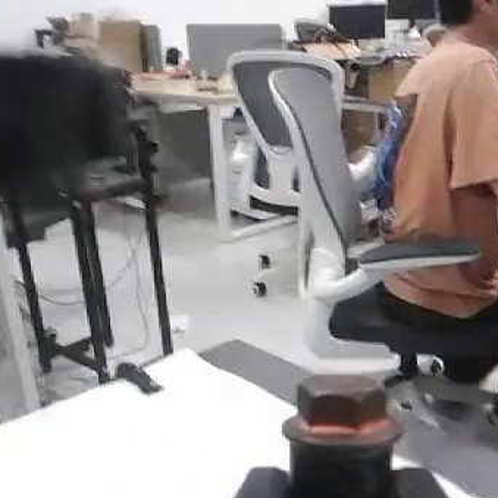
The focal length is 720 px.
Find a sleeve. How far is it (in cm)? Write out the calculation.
Pixel: (486, 153)
Edge pixels: (470, 66), (491, 182)
Size in pixels = sqrt((491 - 470)^2 + (182 - 66)^2) = 118 px
Physical size ≈ 22.5 cm
Depth = focal length * physical size / size in pixels = 720 * 22.5 / 118 = 137.3 cm
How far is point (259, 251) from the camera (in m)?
3.45
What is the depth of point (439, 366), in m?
2.13
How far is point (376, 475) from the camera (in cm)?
10.7
